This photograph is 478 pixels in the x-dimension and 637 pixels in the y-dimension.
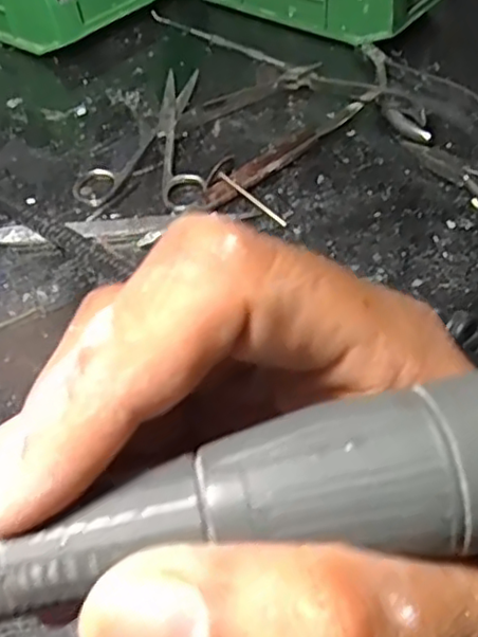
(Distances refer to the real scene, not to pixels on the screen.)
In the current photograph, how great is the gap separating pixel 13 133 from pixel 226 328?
36.0 cm

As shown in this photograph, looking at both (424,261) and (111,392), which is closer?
(111,392)

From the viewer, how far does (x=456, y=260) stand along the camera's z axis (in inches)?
12.73

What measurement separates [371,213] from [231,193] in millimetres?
75

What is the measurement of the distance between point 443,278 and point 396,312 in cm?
21.3

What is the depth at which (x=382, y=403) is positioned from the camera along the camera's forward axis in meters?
0.10

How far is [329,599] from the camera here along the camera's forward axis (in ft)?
0.28

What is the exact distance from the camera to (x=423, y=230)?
1.115 feet

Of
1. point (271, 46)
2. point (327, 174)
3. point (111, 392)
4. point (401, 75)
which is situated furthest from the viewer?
point (271, 46)

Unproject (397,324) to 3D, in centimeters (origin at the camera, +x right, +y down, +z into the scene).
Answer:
(2.7, 0.1, 11.6)

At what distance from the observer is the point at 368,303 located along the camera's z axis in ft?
0.37

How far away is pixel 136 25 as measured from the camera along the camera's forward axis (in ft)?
1.65

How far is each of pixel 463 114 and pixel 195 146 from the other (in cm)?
17.2

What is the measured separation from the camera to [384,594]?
90 millimetres

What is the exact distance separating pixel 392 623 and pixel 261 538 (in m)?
0.02

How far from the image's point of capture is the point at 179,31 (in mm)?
499

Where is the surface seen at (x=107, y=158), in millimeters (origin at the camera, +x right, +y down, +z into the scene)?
(-76, -93, 389)

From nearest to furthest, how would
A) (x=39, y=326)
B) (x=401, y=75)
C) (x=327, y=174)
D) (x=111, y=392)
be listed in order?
(x=111, y=392) < (x=39, y=326) < (x=327, y=174) < (x=401, y=75)

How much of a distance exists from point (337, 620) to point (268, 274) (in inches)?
1.83

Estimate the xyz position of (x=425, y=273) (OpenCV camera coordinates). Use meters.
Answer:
(0.089, -0.022, 0.320)

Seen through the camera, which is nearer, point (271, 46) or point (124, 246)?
point (124, 246)

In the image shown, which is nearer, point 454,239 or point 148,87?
point 454,239

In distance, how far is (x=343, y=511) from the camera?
97 millimetres
